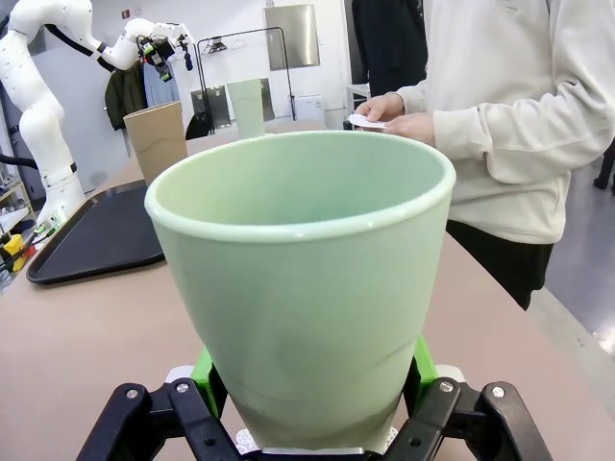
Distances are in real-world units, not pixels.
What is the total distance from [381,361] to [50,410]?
0.271m

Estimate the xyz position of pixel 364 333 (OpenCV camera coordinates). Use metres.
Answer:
(0.011, 0.020, 0.073)

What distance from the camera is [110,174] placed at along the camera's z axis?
3.940 m

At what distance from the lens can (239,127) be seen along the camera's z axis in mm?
851

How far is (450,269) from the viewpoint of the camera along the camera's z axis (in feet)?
1.004

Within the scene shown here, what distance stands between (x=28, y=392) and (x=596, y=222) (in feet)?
9.833

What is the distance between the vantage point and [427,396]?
8.9cm

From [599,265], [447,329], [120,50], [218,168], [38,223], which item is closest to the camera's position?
[218,168]

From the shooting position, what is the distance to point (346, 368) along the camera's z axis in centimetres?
7.8

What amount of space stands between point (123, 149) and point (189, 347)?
4.406 m

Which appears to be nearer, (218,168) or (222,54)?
(218,168)

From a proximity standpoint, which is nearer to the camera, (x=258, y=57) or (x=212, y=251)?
(x=212, y=251)

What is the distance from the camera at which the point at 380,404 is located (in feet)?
0.313

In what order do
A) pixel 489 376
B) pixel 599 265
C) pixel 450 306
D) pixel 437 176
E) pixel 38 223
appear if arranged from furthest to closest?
pixel 599 265
pixel 38 223
pixel 450 306
pixel 489 376
pixel 437 176

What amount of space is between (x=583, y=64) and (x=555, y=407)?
0.395 meters

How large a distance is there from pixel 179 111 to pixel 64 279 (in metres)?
0.274

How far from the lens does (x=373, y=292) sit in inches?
2.65

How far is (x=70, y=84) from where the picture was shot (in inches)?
130.56

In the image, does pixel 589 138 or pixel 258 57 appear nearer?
pixel 589 138

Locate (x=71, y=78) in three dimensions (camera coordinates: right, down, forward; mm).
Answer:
(-3020, -2018, 3294)

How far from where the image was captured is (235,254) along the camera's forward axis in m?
0.060

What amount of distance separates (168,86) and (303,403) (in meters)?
4.217

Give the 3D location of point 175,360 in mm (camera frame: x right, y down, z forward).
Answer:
(-105, 93, 243)
